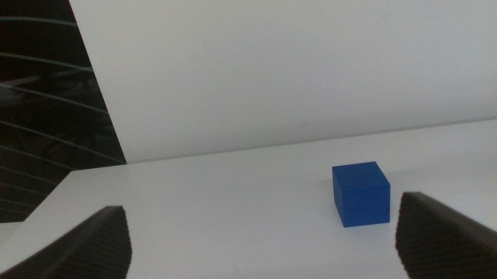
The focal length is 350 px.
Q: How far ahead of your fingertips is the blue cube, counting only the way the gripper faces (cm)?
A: approx. 22.9 centimetres
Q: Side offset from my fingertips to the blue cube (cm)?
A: right by 11.5 centimetres
